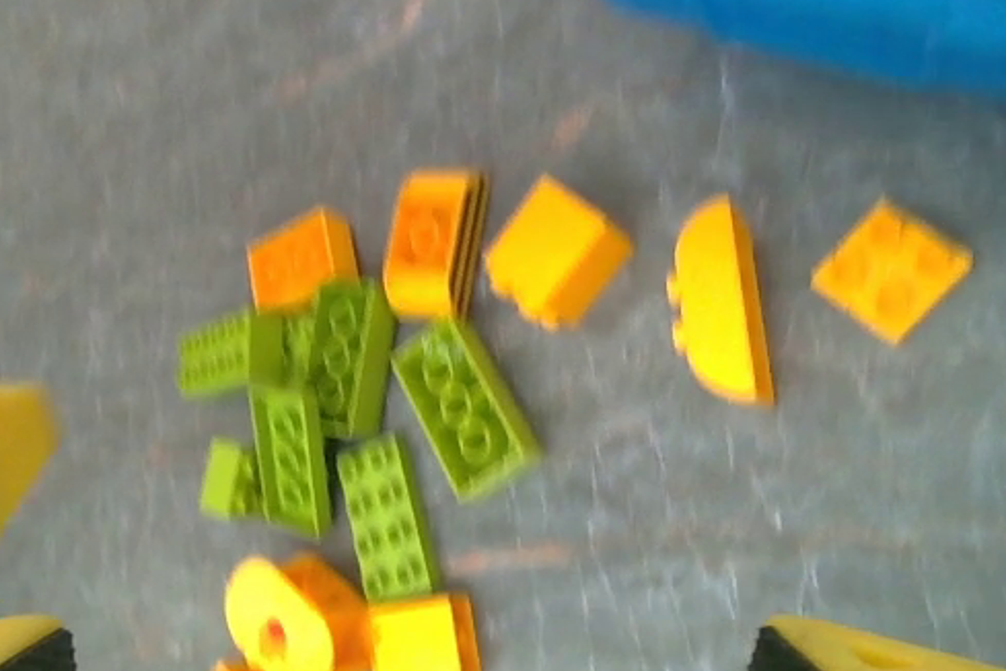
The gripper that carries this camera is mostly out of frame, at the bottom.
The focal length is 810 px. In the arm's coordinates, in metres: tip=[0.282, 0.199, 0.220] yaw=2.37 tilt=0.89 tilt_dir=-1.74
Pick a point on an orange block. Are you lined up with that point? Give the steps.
Orange block: at (309, 254)
Going straight down, the gripper lands at: (775, 586)
Offset right in the picture ≈ -0.176 m
Offset up in the picture ≈ 0.141 m
Picture right, in the arm's axes = (cos(yaw), sin(yaw)) = (cos(2.37), sin(2.37)) = (-0.717, 0.697)
Picture up, in the arm's axes = (-sin(yaw), cos(yaw)) = (-0.697, -0.717)
Move = offset right * picture right + offset up * picture up = -0.176 * (-0.717, 0.697) + 0.141 * (-0.697, -0.717) = (0.028, -0.224) m
Goal = tip + move = (0.282, 0.199) + (0.028, -0.224) = (0.310, -0.025) m
Length of the move = sqrt(0.028^2 + (-0.224)^2) = 0.226 m
Lined up (within 0.02 m)? 0.226 >= 0.02, so no
